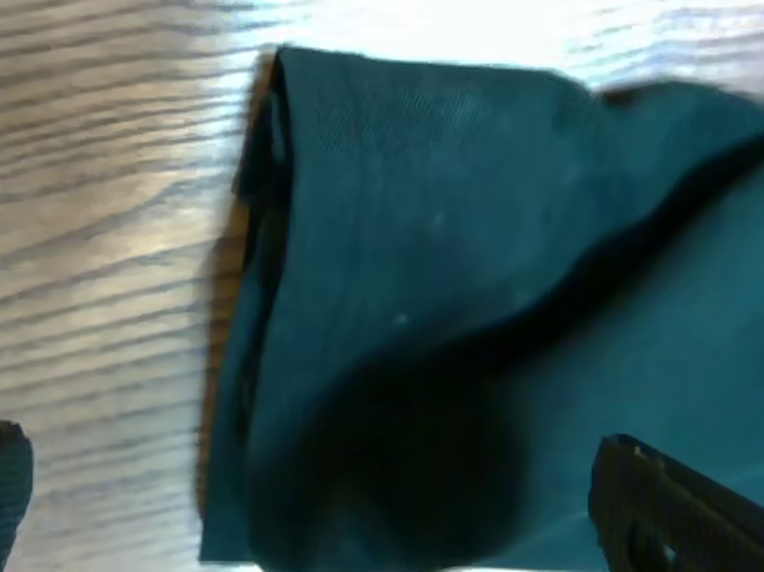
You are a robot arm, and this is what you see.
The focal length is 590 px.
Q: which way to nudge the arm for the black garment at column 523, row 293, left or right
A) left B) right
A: B) right
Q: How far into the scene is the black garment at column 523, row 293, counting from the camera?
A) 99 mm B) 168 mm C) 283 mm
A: B) 168 mm
